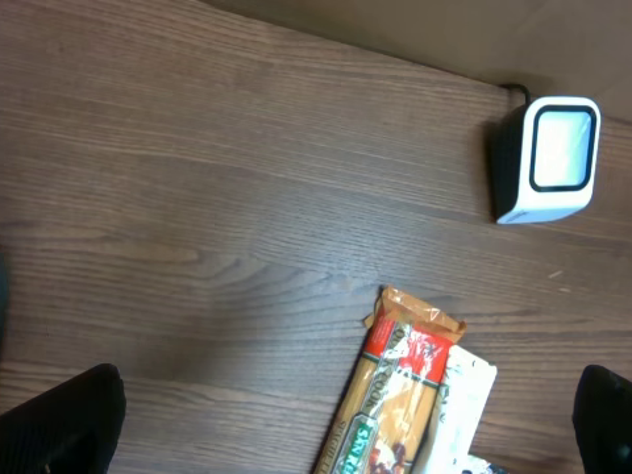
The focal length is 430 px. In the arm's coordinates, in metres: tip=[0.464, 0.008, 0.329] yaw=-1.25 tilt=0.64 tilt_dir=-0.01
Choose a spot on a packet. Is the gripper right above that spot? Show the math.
Packet: at (381, 421)
Going straight down, the gripper lands at: (260, 322)
Error right in the picture: about 0.113 m
Error up in the picture: about -0.092 m
Picture right, in the arm's axes = (cos(yaw), sin(yaw)) = (cos(-1.25), sin(-1.25)) = (0.315, -0.949)
Picture up, in the arm's axes = (-sin(yaw), cos(yaw)) = (0.949, 0.315)
Move = error right * picture right + error up * picture up = 0.113 * (0.315, -0.949) + (-0.092) * (0.949, 0.315) = (-0.052, -0.136) m
New position = tip + move = (0.464, 0.008) + (-0.052, -0.136) = (0.412, -0.128) m
Length of the move = sqrt((-0.052)^2 + (-0.136)^2) = 0.146 m
Lined up (within 0.02 m)? 0.146 >= 0.02, so no
